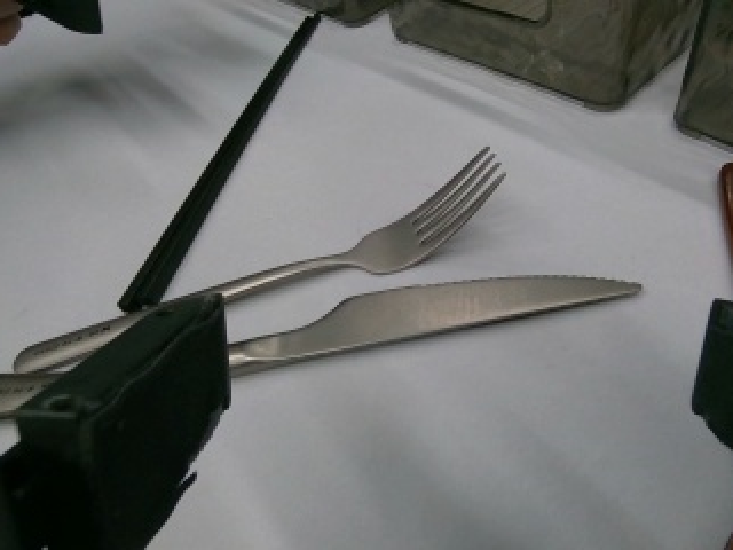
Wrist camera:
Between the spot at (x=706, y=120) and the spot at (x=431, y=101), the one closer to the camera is the spot at (x=706, y=120).
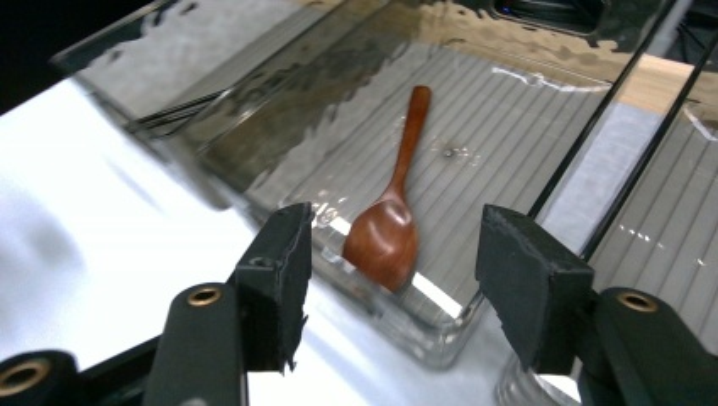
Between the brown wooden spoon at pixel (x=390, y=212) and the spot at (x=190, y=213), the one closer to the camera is the brown wooden spoon at pixel (x=390, y=212).
